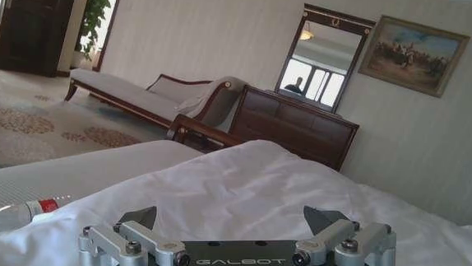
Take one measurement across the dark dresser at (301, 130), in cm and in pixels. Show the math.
Real span ≈ 112.2 cm
Edge pixels: (237, 108), (348, 147)
Apparent span = √((348 − 237)² + (147 − 108)²) = 118 px
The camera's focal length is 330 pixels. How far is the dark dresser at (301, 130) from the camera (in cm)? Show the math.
Depth = focal length × real span / apparent span = 330 × 112.2 / 118 = 313.8 cm
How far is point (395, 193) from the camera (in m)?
3.324
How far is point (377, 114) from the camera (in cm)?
332.2
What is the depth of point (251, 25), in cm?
367.5
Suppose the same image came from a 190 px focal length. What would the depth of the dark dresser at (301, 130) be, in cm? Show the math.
Depth = focal length × real span / apparent span = 190 × 112.2 / 118 = 180.7 cm
